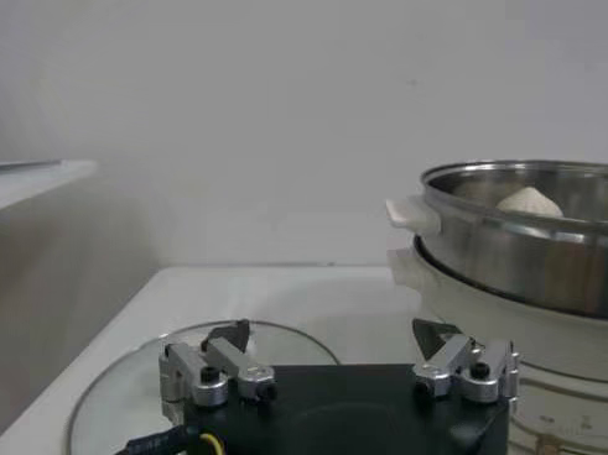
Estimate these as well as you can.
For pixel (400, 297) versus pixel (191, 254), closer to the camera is pixel (400, 297).
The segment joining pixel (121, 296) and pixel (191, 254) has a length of 17 cm.
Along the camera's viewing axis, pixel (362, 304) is 62 cm out.
